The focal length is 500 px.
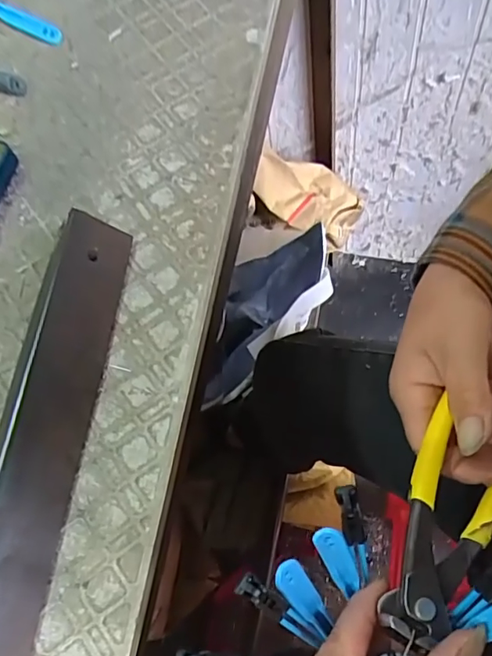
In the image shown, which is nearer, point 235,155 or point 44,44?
point 235,155

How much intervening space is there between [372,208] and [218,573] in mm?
785

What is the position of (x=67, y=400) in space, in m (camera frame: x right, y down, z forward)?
(-0.093, 0.043, 0.287)

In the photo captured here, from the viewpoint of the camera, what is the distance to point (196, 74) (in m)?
0.40

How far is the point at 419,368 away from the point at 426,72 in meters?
0.69

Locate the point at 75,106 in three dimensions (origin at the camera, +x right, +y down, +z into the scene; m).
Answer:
(-0.107, -0.139, 0.401)

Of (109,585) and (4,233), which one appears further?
(4,233)

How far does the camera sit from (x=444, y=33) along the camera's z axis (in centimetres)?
74.1

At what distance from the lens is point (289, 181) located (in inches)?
36.49

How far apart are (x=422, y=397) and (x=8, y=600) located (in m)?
0.23

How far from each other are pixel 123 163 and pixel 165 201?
0.136 ft

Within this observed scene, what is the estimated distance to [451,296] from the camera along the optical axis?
261 mm

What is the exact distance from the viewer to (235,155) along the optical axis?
364 mm

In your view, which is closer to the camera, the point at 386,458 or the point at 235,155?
the point at 235,155

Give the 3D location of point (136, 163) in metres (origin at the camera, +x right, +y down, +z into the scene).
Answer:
(-0.065, -0.098, 0.371)

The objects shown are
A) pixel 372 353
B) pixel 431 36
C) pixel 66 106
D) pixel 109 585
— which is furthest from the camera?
pixel 431 36

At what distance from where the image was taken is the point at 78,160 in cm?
37.9

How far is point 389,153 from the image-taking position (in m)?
0.94

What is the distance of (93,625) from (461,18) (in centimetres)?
80.2

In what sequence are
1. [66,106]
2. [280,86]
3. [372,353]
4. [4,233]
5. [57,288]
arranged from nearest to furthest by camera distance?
[57,288], [4,233], [66,106], [372,353], [280,86]

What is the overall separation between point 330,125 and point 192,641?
968mm

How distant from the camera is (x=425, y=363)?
9.99 inches

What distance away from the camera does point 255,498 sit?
0.94m
